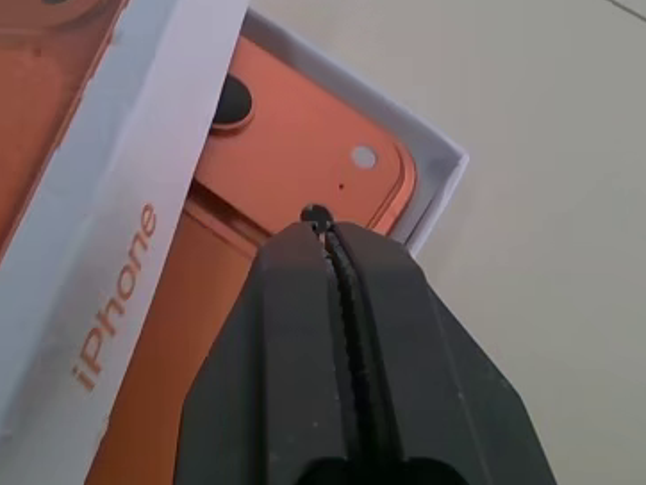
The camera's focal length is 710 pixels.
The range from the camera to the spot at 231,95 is 15.5 cm.
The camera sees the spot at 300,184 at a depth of 15.0 cm.
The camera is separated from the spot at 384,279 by 7.7 cm.
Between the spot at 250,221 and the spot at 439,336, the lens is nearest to the spot at 439,336.
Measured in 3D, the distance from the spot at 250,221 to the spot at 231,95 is 3.1 cm.
